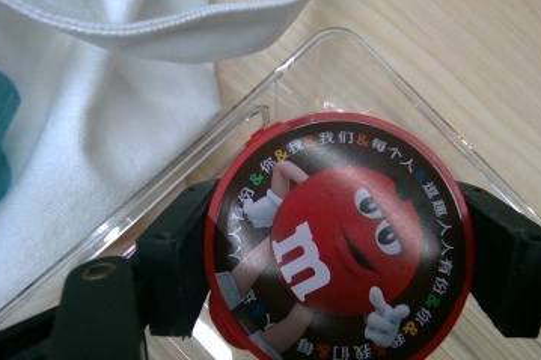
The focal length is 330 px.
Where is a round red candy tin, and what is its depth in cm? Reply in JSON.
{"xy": [339, 241], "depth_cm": 7.4}
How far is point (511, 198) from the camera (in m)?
0.185
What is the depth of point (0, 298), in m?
0.100
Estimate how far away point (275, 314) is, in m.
0.073
